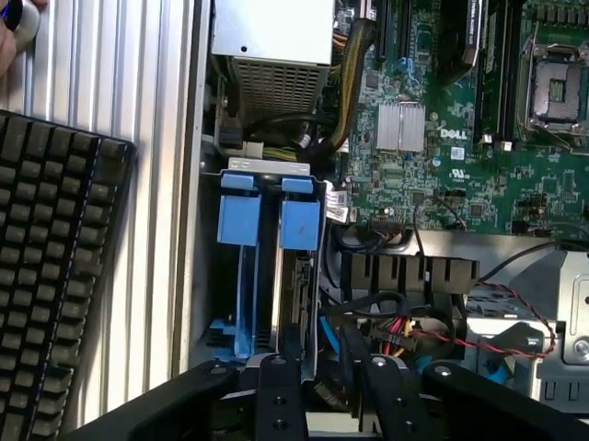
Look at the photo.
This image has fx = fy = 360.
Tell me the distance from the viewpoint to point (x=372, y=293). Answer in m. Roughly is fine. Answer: 0.27
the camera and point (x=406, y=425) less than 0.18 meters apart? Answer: Yes
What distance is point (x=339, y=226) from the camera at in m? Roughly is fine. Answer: 0.34
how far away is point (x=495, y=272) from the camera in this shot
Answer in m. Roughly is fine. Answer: 0.32
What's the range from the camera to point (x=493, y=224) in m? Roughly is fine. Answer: 0.35
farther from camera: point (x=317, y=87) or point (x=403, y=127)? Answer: point (x=403, y=127)
